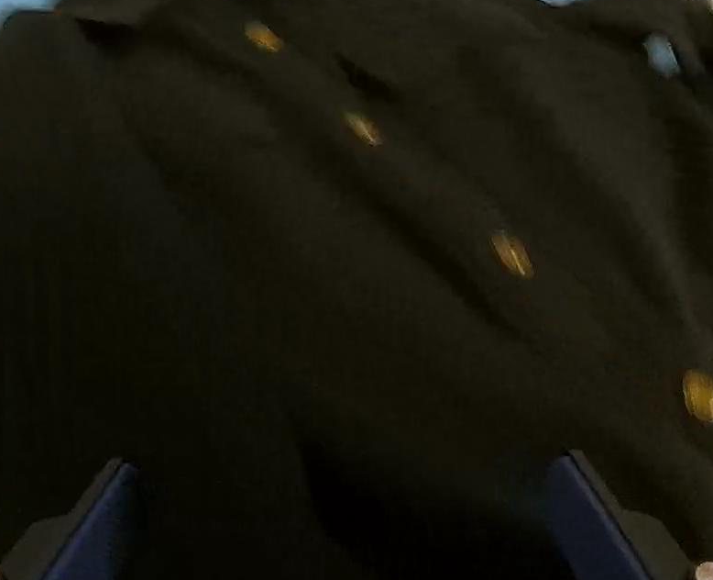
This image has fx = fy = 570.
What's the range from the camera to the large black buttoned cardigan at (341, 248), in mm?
approximately 194 mm
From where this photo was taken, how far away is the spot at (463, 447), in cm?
approximately 15.1 cm
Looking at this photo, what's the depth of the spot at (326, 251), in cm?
approximately 19.3 cm
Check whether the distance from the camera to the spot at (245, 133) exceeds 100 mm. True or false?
true
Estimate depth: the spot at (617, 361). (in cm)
approximately 17.7 cm
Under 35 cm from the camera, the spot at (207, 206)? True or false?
true
